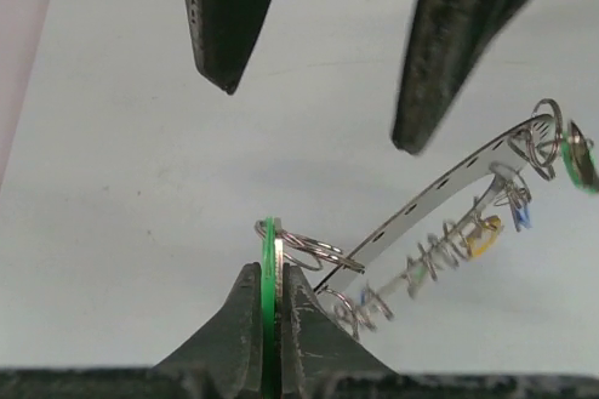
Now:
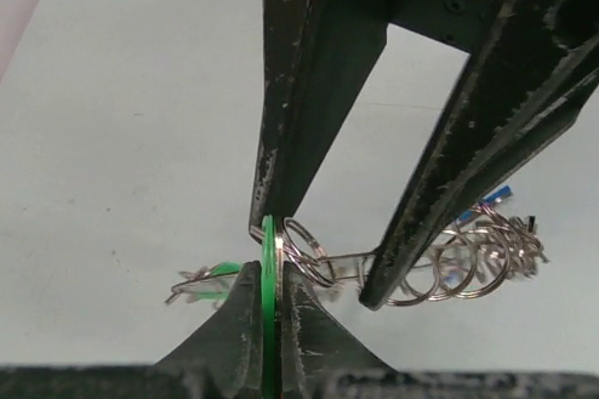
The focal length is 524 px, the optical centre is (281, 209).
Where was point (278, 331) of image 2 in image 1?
on the gripper
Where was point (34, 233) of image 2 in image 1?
[78, 221]
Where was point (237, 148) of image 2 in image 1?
[247, 121]
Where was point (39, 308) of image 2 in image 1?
[92, 289]
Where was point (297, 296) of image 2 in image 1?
on the gripper
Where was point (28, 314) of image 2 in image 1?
[83, 296]
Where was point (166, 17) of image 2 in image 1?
out of view
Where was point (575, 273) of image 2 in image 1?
[582, 211]
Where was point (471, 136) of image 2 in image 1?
moved
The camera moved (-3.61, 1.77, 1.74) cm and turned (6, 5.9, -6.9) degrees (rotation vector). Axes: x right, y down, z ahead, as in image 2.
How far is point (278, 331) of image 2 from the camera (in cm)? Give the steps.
Same point in image 1: it moves with the camera, so can't triangulate
Depth by eye ≈ 9.8 cm
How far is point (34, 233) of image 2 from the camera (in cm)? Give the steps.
Same point in image 1: (78, 221)
Lens distortion: small
Without the rotation = (78, 221) rotated by (-6, -5.9, 6.9) degrees = (8, 249)
Parallax in x = 8 - 34 = -26 px
Pixels from centre = 8 - 281 = -273 px
Depth = (focal length · move right - pixels from centre · move ahead) / parallax = (524 · (-3.61) - (-273) · 1.74) / (-26) = (-1891.64 - (-475.02)) / (-26) = -1416.62 / (-26) = 54.5 cm
